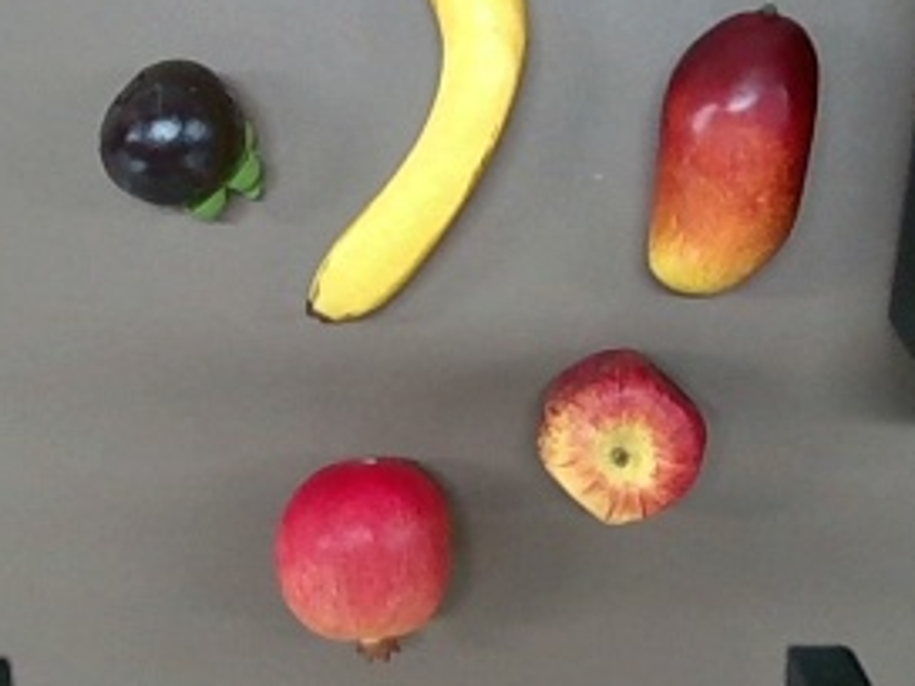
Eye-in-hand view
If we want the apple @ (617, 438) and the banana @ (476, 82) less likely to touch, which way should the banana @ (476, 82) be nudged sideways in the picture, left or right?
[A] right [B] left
B
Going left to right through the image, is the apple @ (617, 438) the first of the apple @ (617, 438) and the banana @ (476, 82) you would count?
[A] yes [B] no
B
